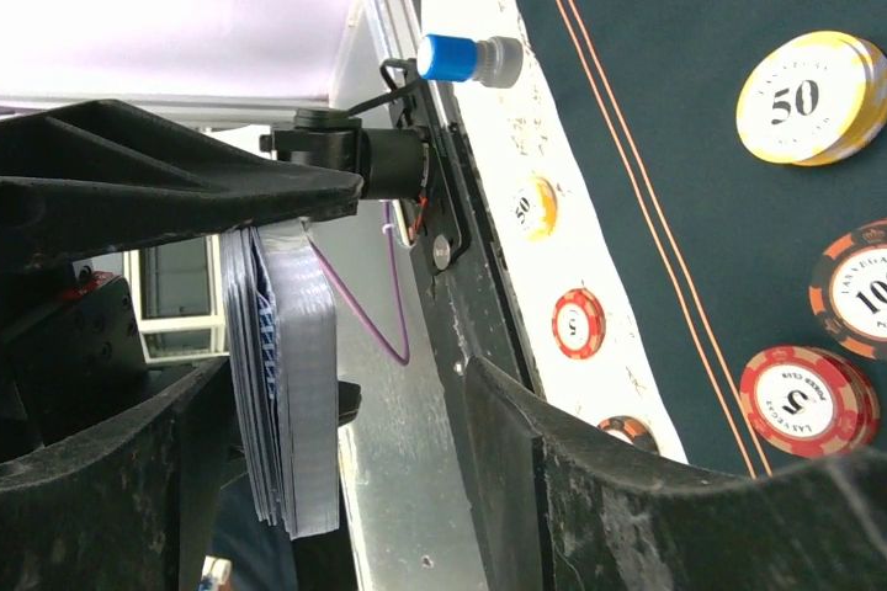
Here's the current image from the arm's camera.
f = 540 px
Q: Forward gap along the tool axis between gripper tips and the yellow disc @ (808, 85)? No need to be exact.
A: 84 millimeters.
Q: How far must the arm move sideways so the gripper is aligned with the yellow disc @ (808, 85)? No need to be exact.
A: 150 millimeters to the right.
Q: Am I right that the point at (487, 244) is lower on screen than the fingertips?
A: No.
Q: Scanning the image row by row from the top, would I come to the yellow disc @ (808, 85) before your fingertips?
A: Yes.
